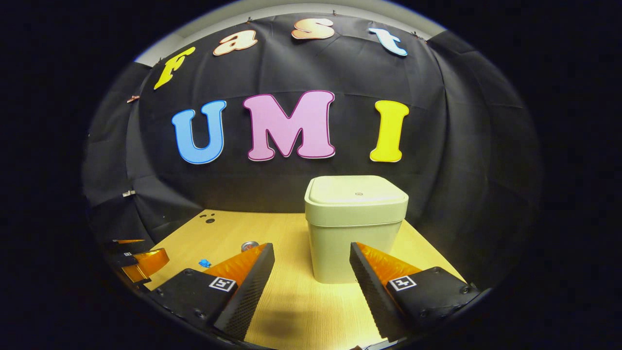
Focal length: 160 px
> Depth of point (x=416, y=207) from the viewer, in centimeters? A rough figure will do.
73 centimeters
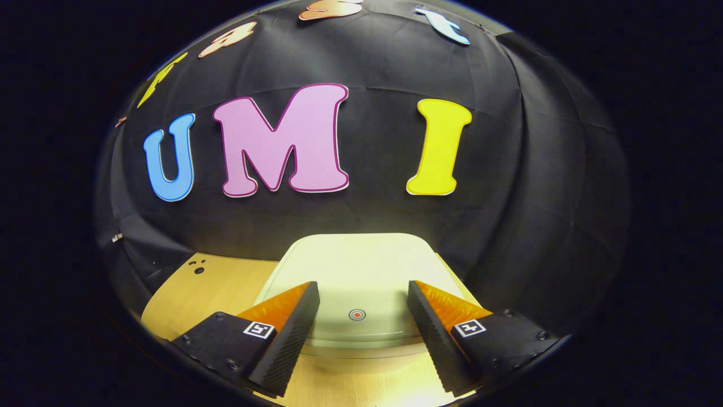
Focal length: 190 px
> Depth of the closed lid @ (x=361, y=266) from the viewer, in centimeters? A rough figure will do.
21 centimeters
